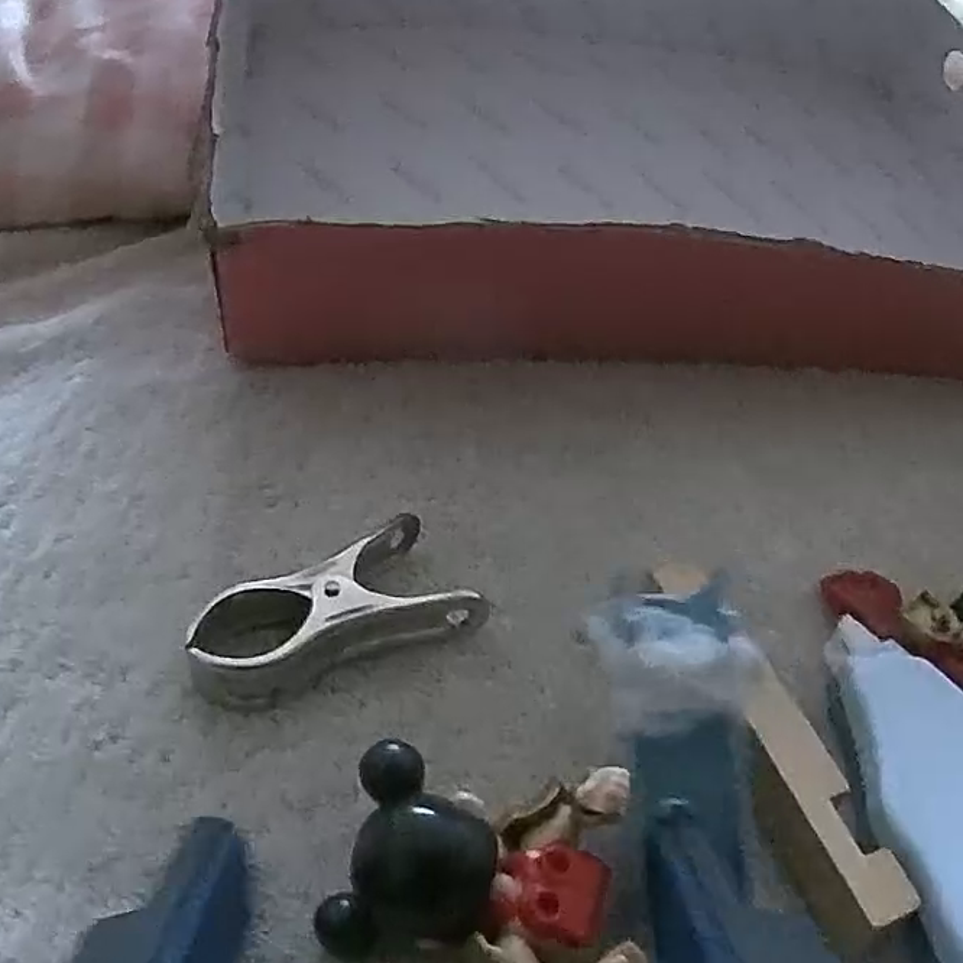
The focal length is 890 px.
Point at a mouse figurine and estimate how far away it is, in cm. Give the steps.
Pixel: (425, 859)
Endpoints: (355, 844), (493, 885)
Apparent size = √((493 − 355)² + (885 − 844)²) = 144 px
Real size ≈ 1.8 cm
Depth = focal length × real size ÷ apparent size = 890 × 1.8 ÷ 144 = 11.1 cm
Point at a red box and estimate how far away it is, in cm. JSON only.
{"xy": [547, 96], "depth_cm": 27.1}
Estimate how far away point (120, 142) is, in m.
0.251
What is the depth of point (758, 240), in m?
0.188
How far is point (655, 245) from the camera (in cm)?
18.8
